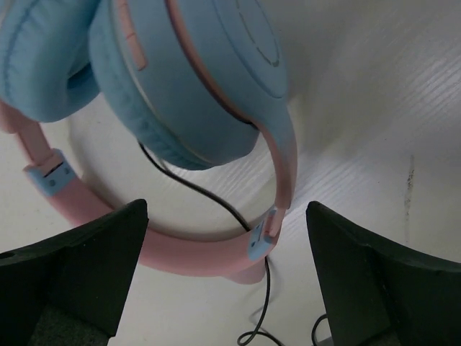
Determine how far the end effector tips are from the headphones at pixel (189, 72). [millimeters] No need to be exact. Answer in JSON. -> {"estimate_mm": 76}
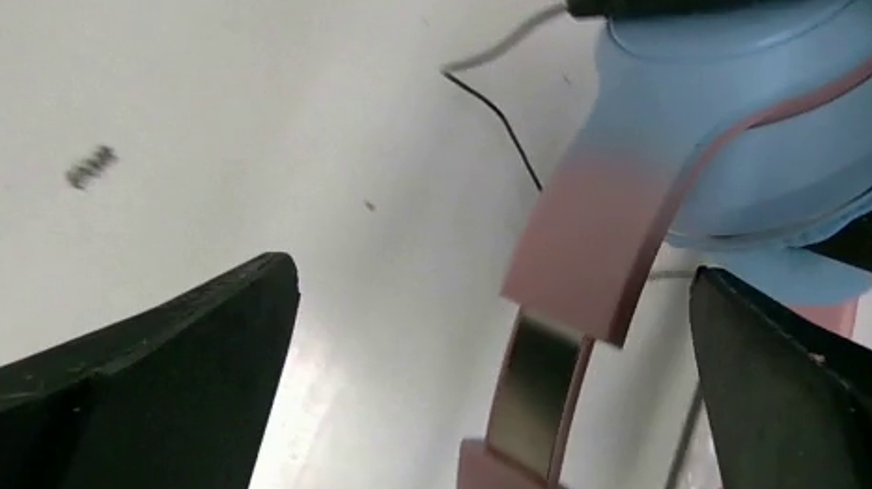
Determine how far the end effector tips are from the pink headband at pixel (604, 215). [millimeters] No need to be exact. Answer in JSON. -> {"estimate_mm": 30}
